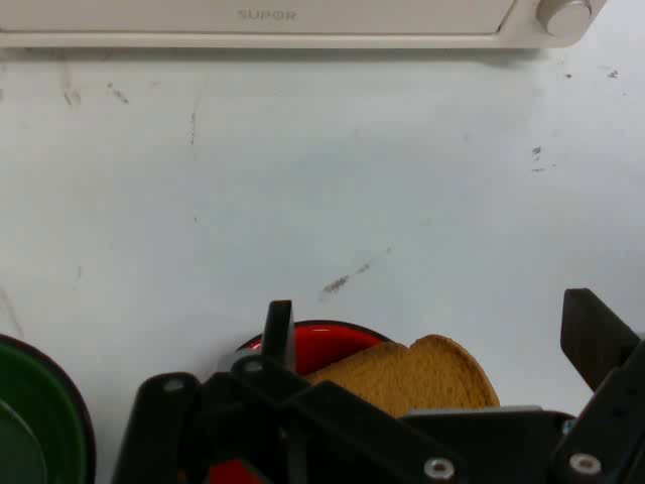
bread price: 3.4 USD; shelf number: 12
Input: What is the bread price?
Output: 3.4 USD
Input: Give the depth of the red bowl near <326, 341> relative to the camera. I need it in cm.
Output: 37.4 cm
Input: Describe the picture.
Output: A black robotic gripper is over a red bowl and a slice of bread on a white surface, with a green bowl to the left and a light-coloured SUPOR appliance at the top.
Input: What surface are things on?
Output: They are on a white surface with dark scuff marks.
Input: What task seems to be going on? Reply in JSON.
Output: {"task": "moving a slice of bread with a gripper"}
